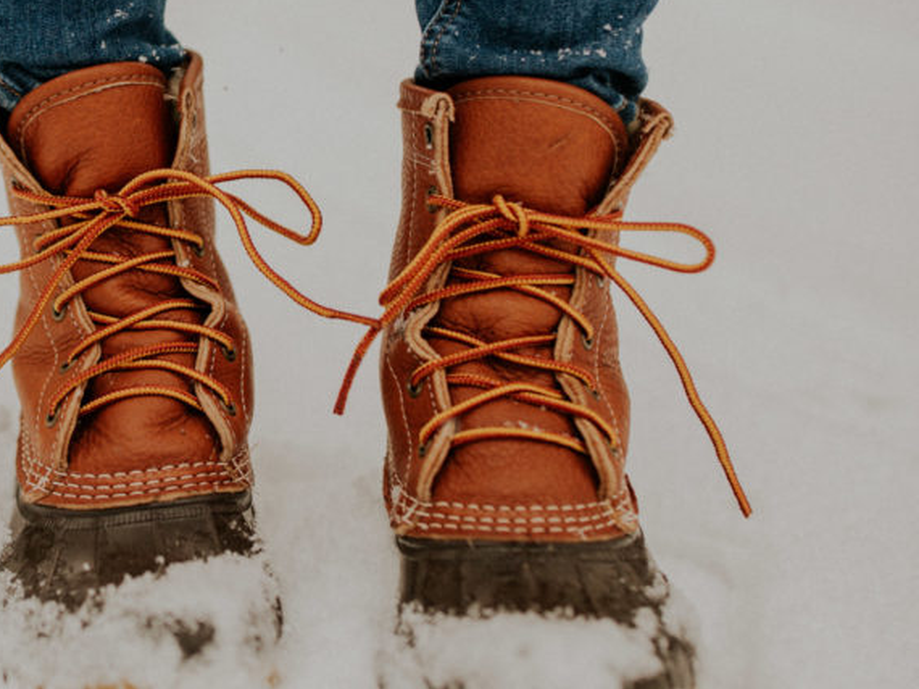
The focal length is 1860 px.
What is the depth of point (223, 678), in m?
0.62
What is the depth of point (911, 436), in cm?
80.2
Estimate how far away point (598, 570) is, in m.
0.62
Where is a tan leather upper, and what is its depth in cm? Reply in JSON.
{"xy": [539, 178], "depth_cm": 68.1}
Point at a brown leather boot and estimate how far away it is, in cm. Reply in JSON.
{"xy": [524, 446], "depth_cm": 64.7}
